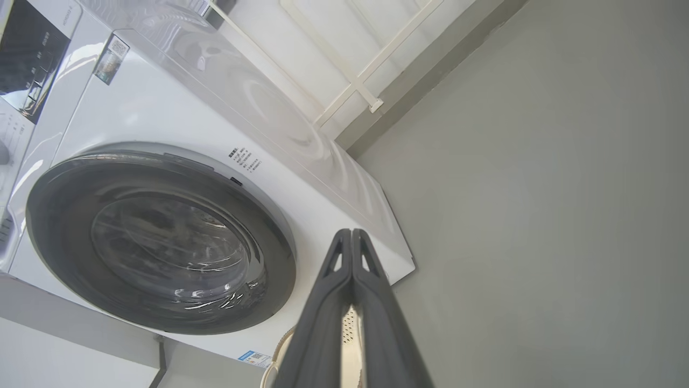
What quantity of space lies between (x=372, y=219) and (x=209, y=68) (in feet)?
1.393

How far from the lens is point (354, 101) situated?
1.197m

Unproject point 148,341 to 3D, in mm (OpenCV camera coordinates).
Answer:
(-1237, 958, 1659)

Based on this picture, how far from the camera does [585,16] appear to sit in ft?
2.130

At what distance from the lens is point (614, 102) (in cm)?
47.9

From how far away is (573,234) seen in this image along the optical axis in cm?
41.5

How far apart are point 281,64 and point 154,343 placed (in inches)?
74.55

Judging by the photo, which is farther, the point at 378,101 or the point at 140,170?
the point at 378,101

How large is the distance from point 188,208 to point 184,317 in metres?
0.283

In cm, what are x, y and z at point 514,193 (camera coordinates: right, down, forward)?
(36.1, 0.0, 53.8)

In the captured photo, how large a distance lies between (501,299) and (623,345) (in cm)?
15.9

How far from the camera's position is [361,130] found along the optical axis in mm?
1130

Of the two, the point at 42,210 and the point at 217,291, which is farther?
the point at 217,291

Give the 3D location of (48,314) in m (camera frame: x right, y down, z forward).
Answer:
(-1.526, 0.635, 1.297)

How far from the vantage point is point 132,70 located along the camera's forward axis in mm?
340

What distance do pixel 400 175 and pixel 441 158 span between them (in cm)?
14.6

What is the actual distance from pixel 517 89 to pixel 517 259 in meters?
0.491

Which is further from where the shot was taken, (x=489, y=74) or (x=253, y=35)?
(x=253, y=35)

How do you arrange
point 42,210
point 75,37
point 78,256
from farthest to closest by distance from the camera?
point 78,256 > point 42,210 > point 75,37

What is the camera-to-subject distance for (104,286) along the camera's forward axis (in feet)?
1.710

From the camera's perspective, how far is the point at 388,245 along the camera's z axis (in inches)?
21.69

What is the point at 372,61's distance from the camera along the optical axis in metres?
1.065

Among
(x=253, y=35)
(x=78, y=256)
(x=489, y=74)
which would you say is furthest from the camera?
(x=253, y=35)
